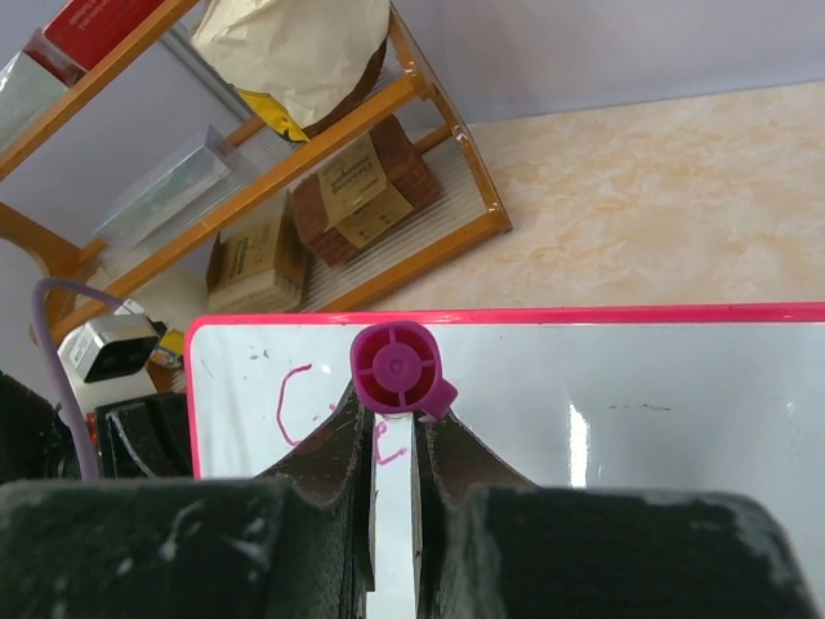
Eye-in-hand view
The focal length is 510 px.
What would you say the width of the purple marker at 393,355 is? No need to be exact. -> ~2 cm
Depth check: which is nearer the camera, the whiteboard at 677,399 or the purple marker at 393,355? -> The purple marker
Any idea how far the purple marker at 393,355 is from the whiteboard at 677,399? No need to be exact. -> ~12 cm
